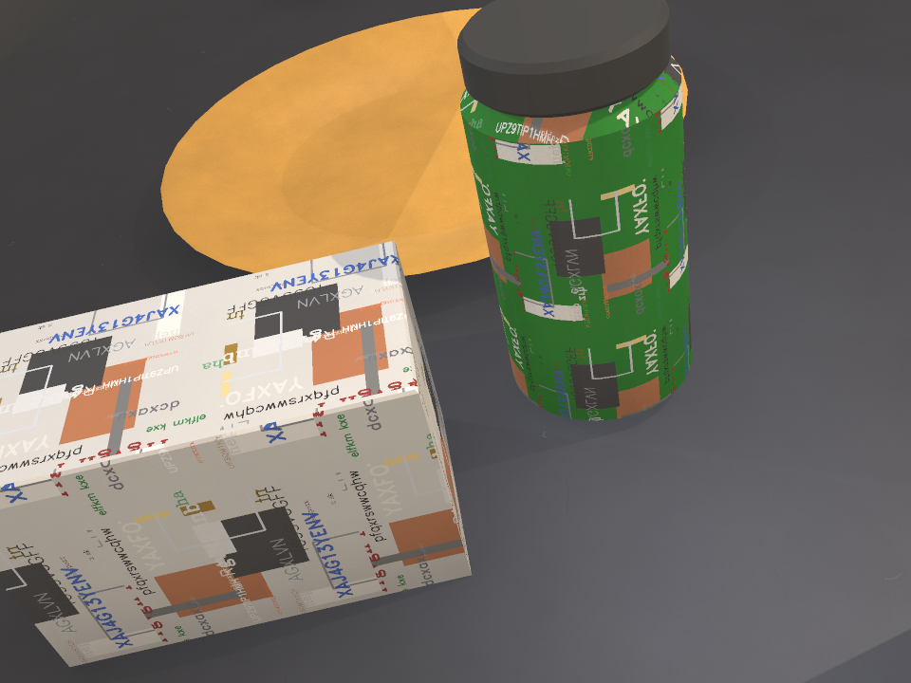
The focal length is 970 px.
estimated depth of the box @ (223, 458): 23.8 centimetres.
the surface at (484, 519) depth from viewpoint: 29.6 centimetres.
the box @ (223, 458) → the surface at (272, 457) length: 1.2 centimetres.
straight-line distance the jar @ (583, 197) to the surface at (444, 74): 29.3 centimetres.
true distance the surface at (656, 159) to the surface at (484, 519): 11.9 centimetres.
the surface at (120, 603) to the surface at (493, 169) straight line: 15.8 centimetres.
